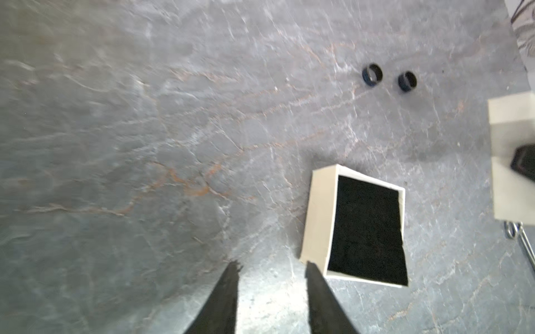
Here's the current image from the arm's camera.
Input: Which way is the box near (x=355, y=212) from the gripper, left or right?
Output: I'd say right.
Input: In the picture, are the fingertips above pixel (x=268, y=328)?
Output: Yes.
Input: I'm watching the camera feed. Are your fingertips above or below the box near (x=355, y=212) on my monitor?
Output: The fingertips appear below the box near (x=355, y=212) in the picture.
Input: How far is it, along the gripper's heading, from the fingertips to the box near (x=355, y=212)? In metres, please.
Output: Something like 0.052 m.
